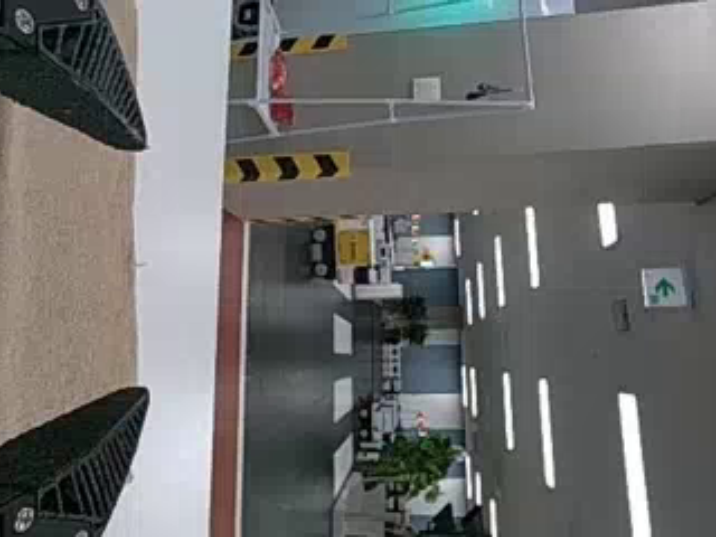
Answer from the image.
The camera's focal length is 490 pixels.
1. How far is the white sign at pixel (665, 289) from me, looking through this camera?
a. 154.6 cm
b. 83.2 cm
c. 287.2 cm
c
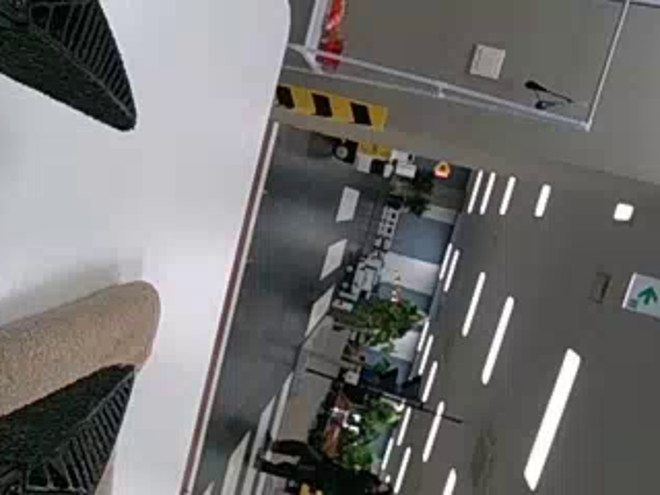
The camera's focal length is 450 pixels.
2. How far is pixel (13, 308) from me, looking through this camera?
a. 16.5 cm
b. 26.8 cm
b
